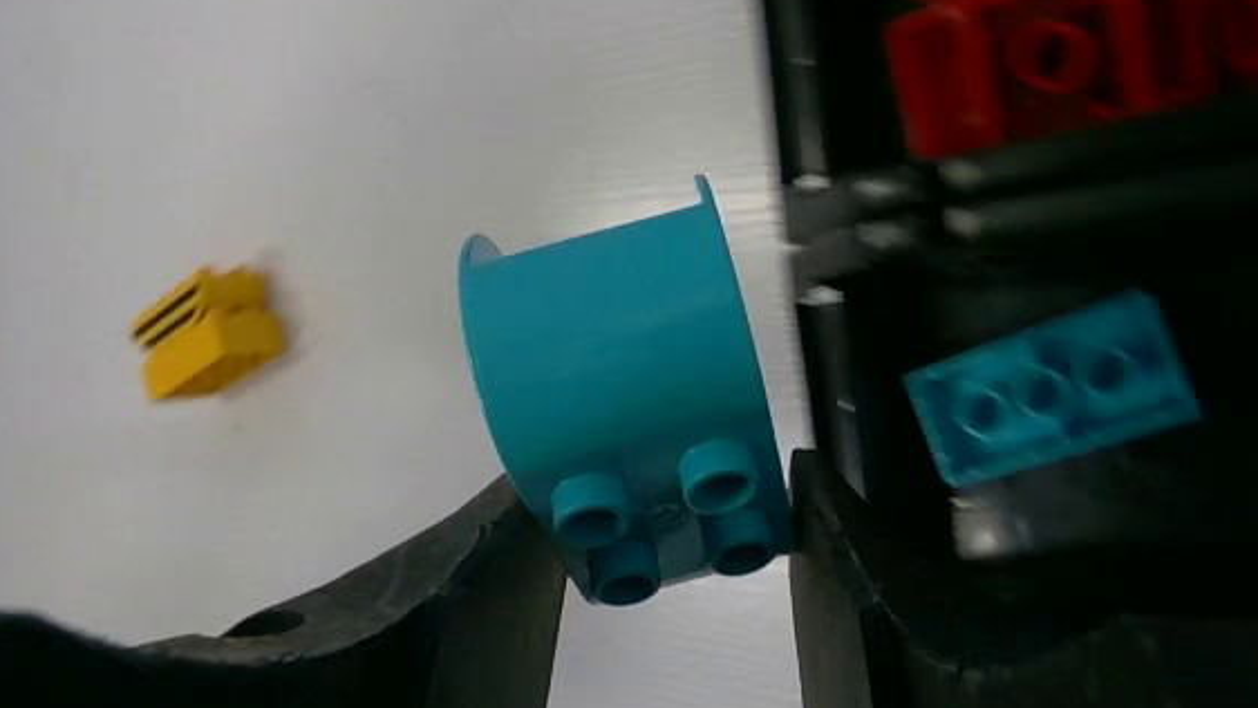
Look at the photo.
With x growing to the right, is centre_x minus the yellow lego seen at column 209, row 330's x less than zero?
no
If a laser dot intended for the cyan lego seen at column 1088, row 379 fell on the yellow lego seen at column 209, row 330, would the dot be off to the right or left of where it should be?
left
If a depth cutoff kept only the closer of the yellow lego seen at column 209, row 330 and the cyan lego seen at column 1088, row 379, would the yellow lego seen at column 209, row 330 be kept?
no
